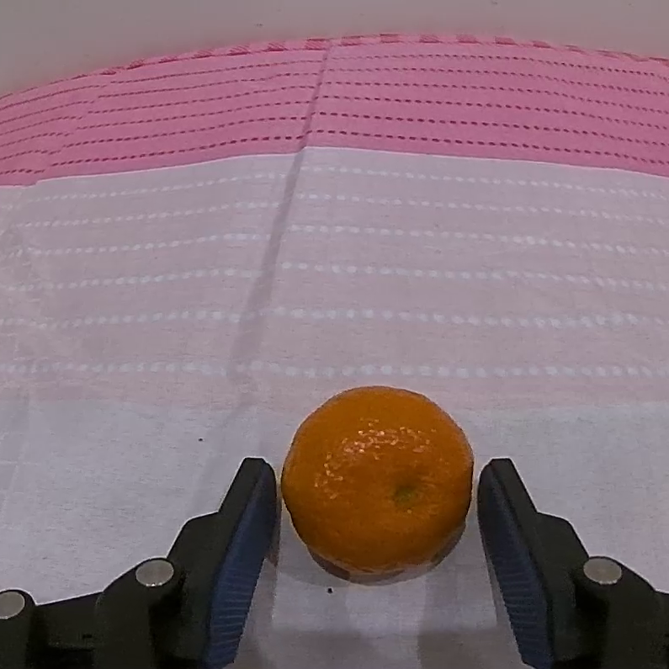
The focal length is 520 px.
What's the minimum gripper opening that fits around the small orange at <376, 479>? 0.040 m
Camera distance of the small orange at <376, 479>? 0.100 m
